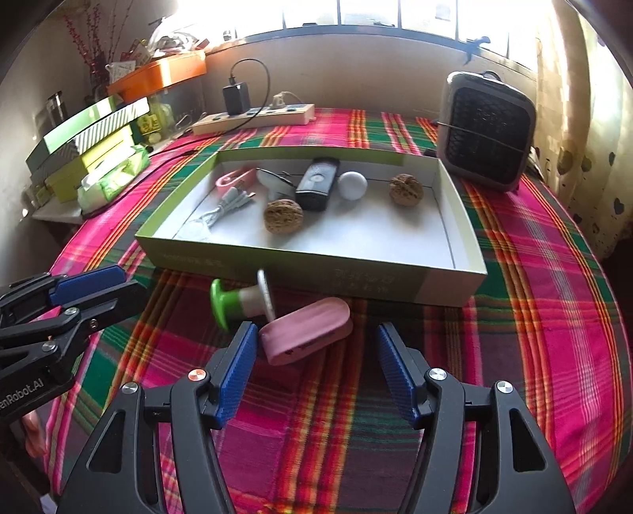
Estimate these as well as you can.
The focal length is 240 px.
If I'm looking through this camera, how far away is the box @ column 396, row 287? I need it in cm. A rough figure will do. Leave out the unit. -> 13
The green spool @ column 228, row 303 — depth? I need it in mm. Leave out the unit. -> 123
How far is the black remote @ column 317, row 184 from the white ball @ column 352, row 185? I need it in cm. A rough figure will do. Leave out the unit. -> 3
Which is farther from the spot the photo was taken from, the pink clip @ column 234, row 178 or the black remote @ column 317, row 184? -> pink clip
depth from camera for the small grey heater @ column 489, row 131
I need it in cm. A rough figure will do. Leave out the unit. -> 18
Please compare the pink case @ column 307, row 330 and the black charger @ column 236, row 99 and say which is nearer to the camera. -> pink case
